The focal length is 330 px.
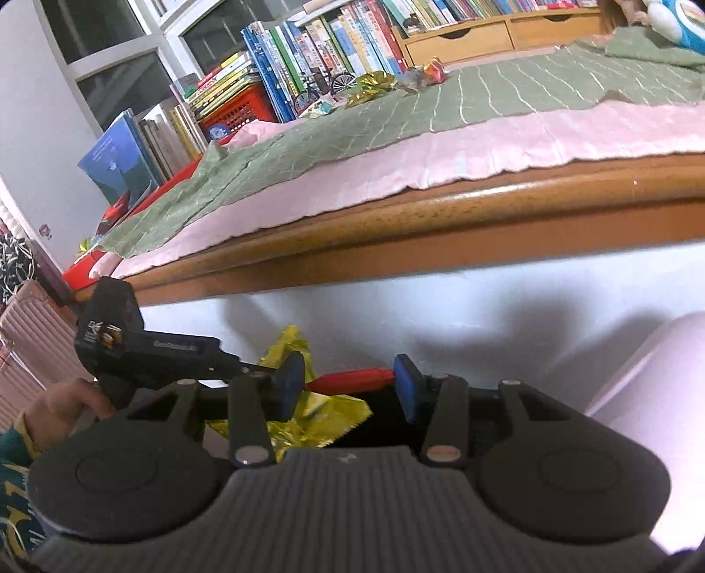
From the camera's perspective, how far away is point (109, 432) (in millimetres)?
52

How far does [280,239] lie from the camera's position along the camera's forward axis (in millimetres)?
236

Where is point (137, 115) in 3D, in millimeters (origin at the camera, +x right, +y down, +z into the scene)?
(-664, -517, 767)

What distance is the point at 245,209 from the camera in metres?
0.297

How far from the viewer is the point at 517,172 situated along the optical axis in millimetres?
158

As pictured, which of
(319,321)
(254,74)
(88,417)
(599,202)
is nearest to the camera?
(599,202)

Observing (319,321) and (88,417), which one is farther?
(319,321)

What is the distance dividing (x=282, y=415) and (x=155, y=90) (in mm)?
1195

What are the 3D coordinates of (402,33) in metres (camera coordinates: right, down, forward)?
(0.116, -0.546, 0.563)

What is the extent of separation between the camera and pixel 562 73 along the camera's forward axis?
256mm

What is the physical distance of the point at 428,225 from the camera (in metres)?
0.191

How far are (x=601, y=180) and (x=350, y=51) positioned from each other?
72.5cm

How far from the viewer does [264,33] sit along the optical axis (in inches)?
23.92

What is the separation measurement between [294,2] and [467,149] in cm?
101.4

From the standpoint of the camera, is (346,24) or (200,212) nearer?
(200,212)

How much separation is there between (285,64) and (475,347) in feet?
2.486

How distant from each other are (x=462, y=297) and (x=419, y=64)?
0.591 m

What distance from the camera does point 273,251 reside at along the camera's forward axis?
24.5 centimetres

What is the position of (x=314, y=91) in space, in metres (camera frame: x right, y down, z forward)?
(-0.088, -0.466, 0.708)

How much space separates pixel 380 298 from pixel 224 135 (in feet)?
2.507

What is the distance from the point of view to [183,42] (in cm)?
82.4

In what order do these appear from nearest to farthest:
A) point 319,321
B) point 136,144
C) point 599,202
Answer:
point 599,202
point 319,321
point 136,144
